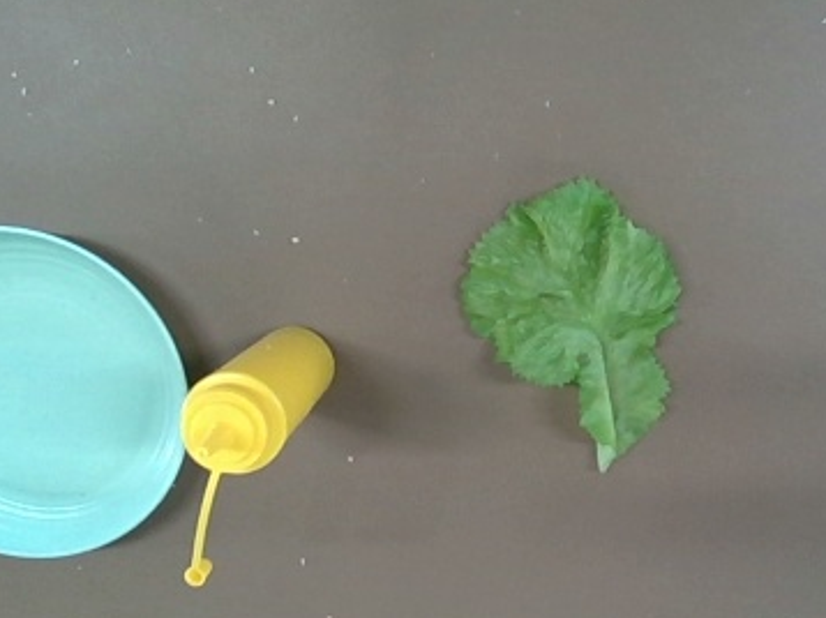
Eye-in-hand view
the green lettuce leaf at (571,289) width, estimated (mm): 143
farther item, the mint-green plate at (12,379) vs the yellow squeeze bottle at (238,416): mint-green plate
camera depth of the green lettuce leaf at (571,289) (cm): 51.9
